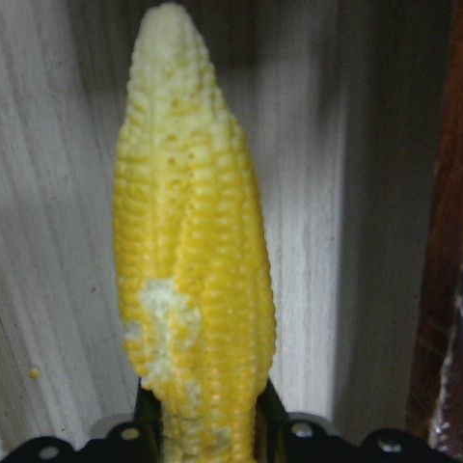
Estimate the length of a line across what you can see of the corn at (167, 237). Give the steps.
True size ≈ 4.1 cm
Edges: (113, 242), (263, 229)
Size in the image = √((263 − 113)² + (242 − 229)²) = 151 px
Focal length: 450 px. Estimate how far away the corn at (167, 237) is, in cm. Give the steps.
Depth = focal length × true size / size in the image = 450 × 4.1 / 151 = 12.2 cm
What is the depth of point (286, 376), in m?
0.249
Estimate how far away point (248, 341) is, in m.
0.124
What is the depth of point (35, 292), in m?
0.205
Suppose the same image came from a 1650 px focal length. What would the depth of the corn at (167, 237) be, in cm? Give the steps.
Depth = focal length × true size / size in the image = 1650 × 4.1 / 151 = 44.8 cm
